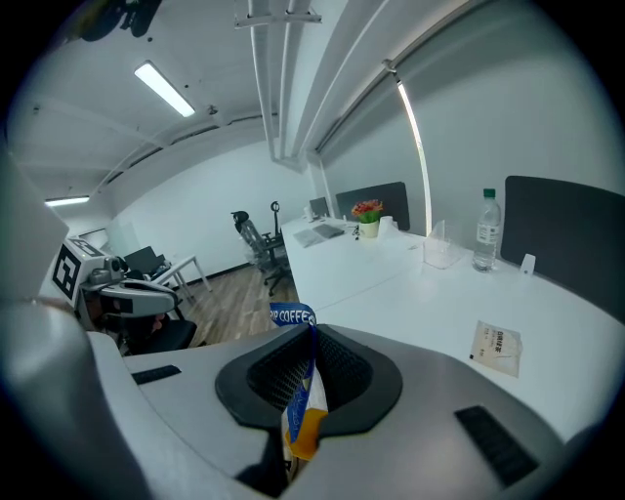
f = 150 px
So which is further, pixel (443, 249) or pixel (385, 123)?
Comparing how far pixel (443, 249) and pixel (385, 123) are from the camera, the farther is pixel (385, 123).
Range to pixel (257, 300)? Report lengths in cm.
The z-distance from the camera to pixel (257, 300) is 186.0 cm.
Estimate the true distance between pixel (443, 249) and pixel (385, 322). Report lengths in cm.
Measured point to point, pixel (443, 249) and pixel (385, 322) are 28.8 cm apart.
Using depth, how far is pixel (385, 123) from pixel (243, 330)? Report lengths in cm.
Between pixel (385, 123) and pixel (243, 330), the distance is 219.3 cm.
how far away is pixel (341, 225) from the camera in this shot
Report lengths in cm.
Pixel (341, 225) appears at a camera distance of 118.4 cm.
